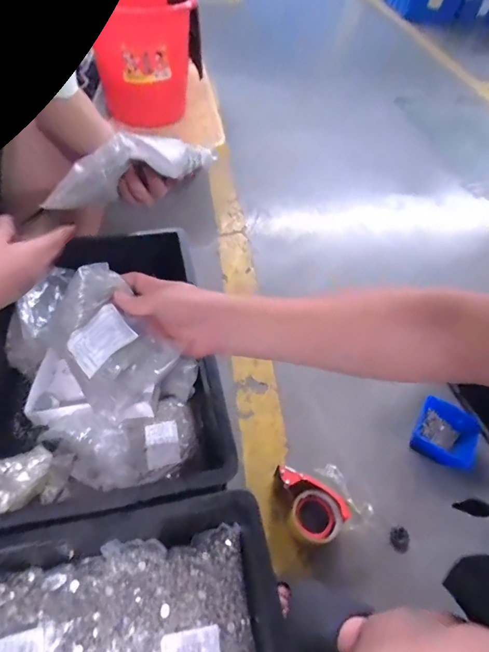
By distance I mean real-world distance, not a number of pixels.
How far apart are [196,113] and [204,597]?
129.2cm

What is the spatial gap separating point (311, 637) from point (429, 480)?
0.365 meters

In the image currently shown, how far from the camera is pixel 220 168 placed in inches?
47.32

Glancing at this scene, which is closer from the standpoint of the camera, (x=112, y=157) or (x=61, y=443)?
(x=112, y=157)

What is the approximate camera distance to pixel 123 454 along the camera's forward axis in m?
0.570

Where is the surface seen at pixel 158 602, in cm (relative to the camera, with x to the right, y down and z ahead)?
(-9.4, 30.0, 42.9)

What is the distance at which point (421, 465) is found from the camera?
0.807 metres

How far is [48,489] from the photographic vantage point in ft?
1.844

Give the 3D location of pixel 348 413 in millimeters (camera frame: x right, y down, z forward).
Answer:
(219, 186, 837)

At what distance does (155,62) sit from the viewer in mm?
1091

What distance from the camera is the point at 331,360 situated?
385 mm

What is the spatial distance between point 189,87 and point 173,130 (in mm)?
140

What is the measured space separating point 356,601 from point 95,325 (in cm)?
62.7

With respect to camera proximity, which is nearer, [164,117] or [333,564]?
[333,564]

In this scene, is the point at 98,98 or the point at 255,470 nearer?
the point at 255,470

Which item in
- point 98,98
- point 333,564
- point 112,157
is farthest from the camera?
point 98,98

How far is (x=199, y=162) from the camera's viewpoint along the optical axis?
487mm

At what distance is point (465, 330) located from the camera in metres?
0.319

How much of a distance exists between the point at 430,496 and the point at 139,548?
23.55 inches

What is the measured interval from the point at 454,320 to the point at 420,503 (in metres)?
0.616

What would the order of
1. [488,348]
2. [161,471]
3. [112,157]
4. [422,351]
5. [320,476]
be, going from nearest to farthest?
[488,348]
[422,351]
[112,157]
[161,471]
[320,476]

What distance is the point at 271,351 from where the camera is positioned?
0.391 metres

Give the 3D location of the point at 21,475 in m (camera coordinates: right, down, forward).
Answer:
(-0.299, 0.201, 0.530)
